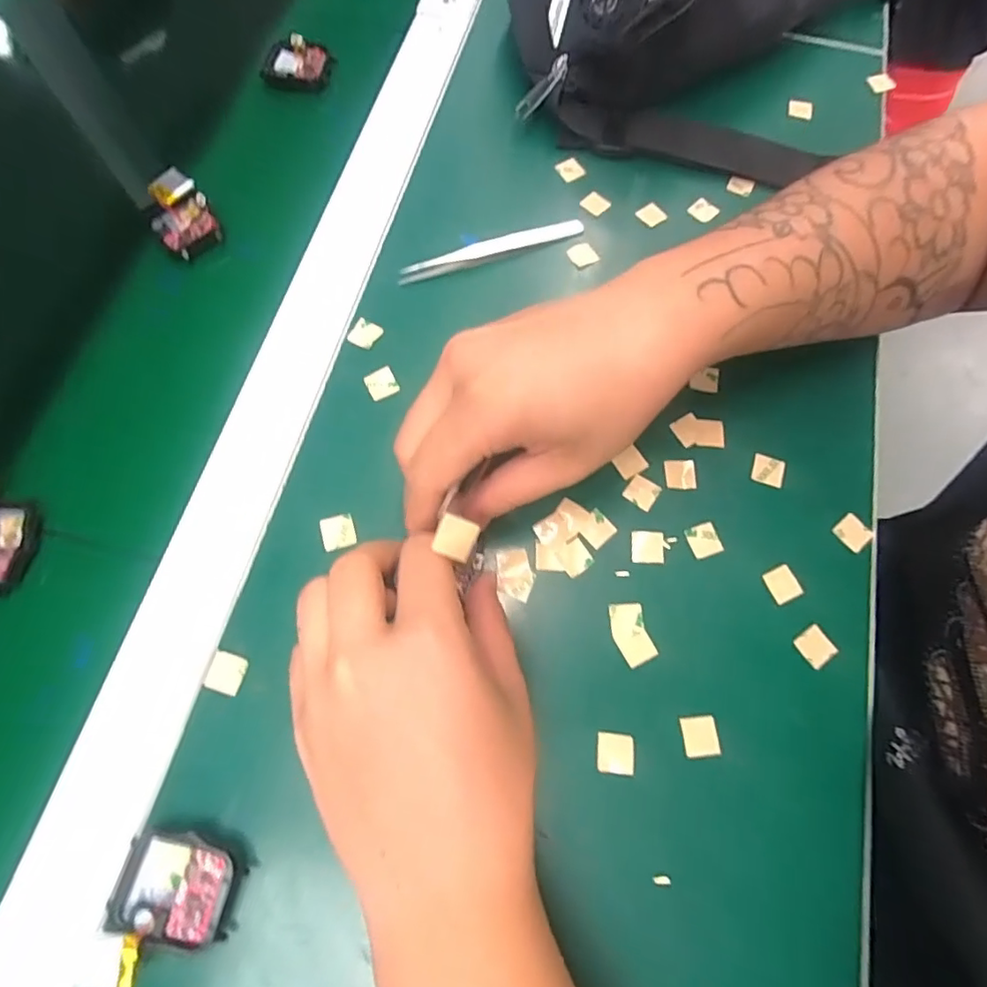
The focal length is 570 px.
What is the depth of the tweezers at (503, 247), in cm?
33.6
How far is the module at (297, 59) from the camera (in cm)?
39.2
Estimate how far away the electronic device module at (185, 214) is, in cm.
33.9
